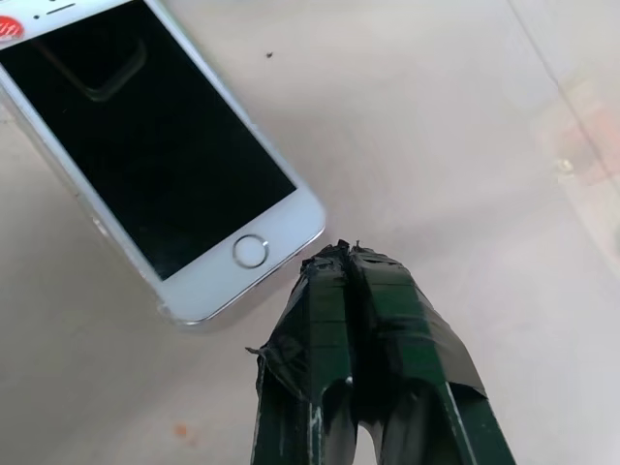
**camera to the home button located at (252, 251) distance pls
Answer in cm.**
11.7

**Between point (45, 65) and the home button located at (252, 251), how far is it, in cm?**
8.2

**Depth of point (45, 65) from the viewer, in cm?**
11.1

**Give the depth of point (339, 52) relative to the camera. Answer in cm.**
15.3

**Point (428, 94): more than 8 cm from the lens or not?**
yep

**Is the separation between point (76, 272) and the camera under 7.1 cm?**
nope

